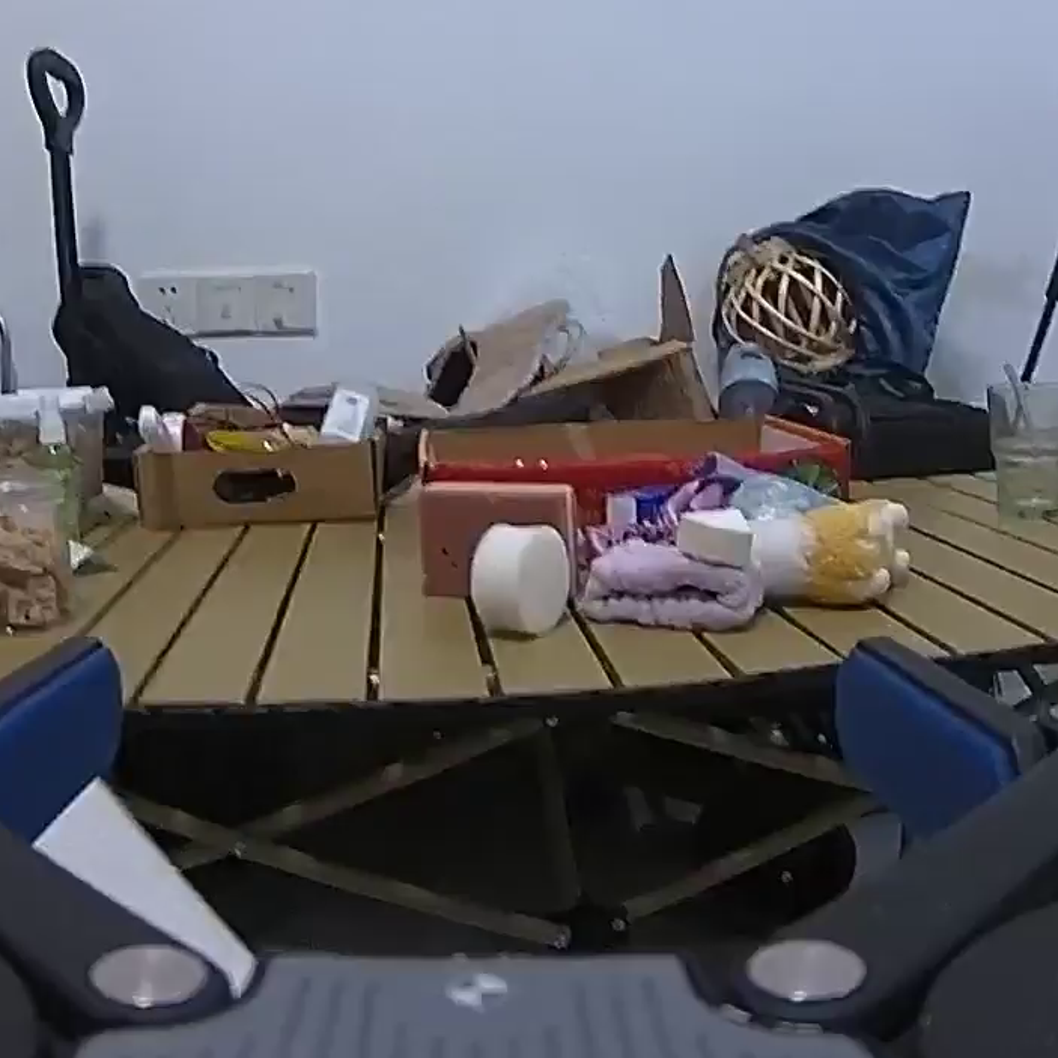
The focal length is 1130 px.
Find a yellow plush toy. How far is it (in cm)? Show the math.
Position in the image: (840, 553)
Endpoints: (830, 504), (833, 603)
Span in the image = sqrt((833 - 830)^2 + (603 - 504)^2) = 99 px
Real span: about 5.9 cm
Distance = focal length * real span / span in the image = 1130 * 5.9 / 99 = 67.3 cm
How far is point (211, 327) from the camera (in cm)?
158.0
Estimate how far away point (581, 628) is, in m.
0.621
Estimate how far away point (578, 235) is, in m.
1.616
